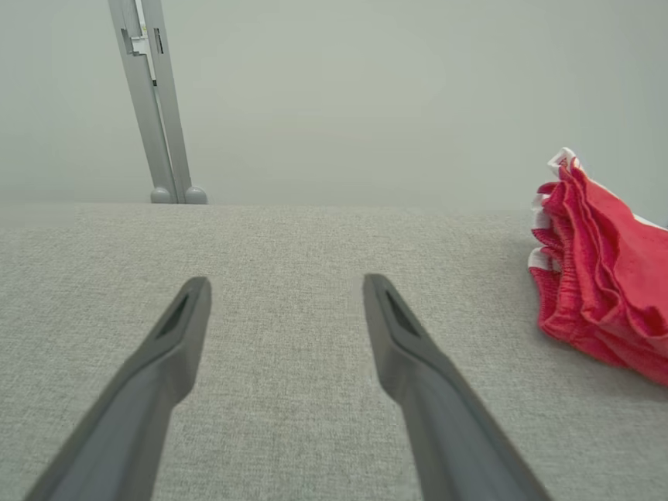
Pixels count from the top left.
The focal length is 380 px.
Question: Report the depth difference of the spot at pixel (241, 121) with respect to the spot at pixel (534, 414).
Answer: 43.9 centimetres behind.

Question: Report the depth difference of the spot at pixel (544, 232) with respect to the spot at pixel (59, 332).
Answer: 8.6 centimetres behind.

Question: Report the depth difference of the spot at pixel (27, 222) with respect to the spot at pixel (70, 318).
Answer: 10.1 centimetres behind.

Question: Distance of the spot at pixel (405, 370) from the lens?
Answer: It's roughly 8.3 centimetres from the lens.

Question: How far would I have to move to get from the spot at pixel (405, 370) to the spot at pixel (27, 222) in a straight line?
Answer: I get 39.0 centimetres.

